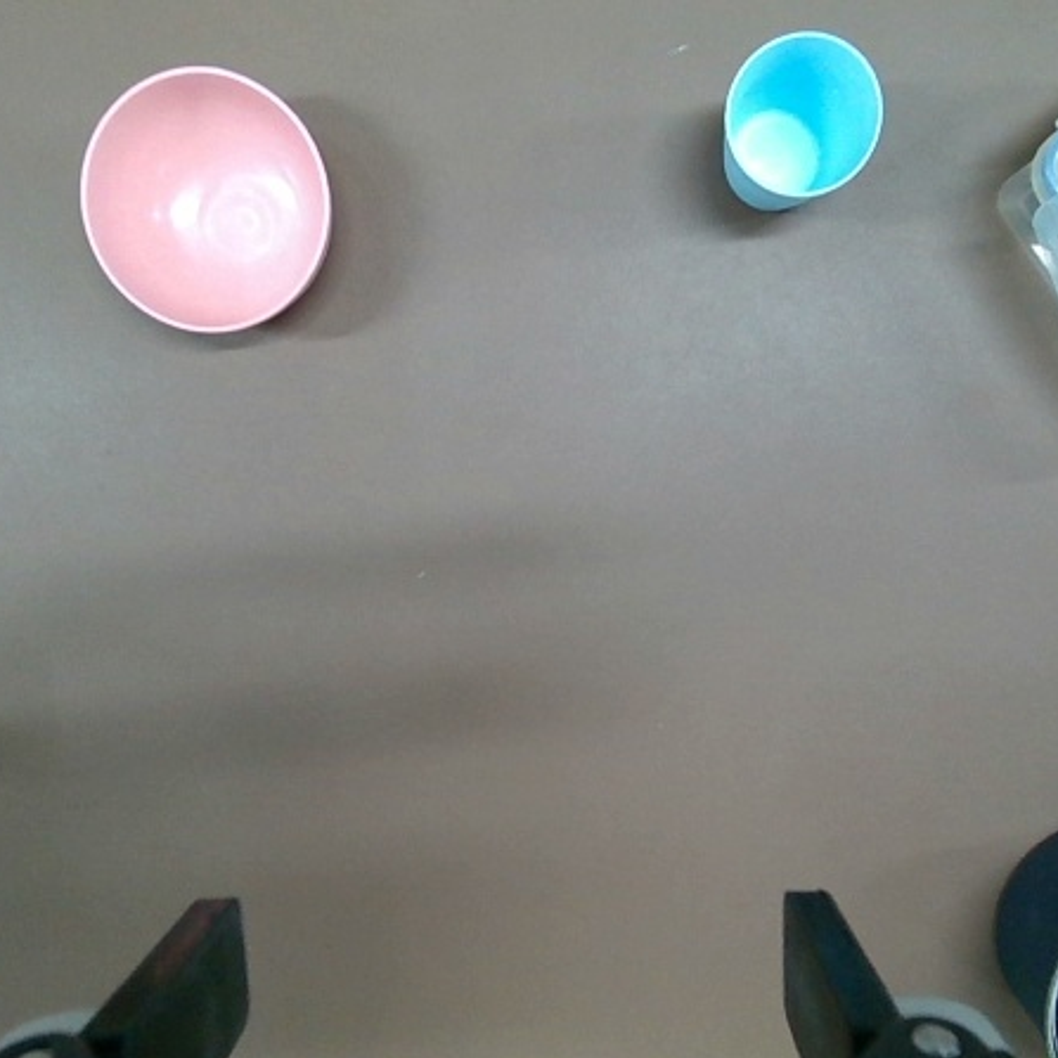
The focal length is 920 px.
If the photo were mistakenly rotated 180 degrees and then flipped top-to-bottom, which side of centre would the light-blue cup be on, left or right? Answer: left
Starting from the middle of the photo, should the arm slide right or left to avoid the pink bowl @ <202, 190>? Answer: right
